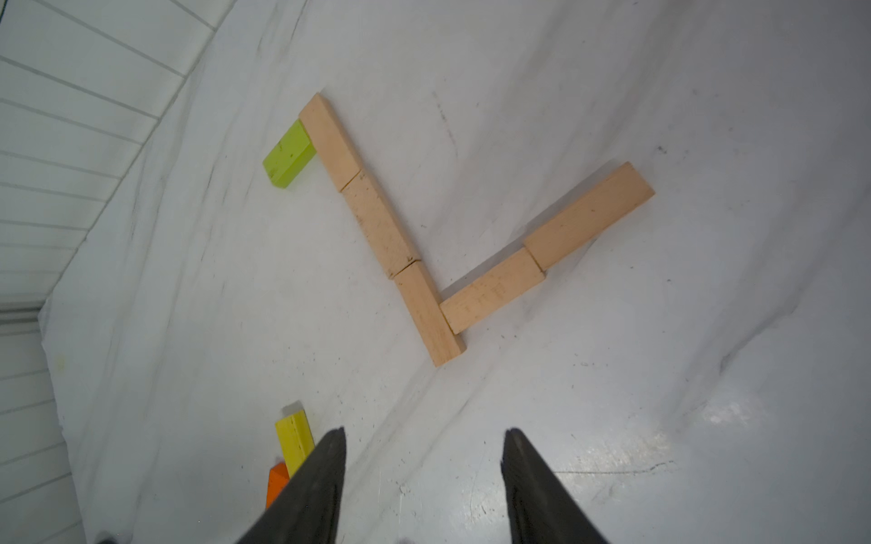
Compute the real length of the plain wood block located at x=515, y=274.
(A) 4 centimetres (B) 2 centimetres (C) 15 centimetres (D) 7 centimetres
D
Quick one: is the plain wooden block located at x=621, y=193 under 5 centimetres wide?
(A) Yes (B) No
A
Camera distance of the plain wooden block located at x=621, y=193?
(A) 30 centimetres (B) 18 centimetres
B
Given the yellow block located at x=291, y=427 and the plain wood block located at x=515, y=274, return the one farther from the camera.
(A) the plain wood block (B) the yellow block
B
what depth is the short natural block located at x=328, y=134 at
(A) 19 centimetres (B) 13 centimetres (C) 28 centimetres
C
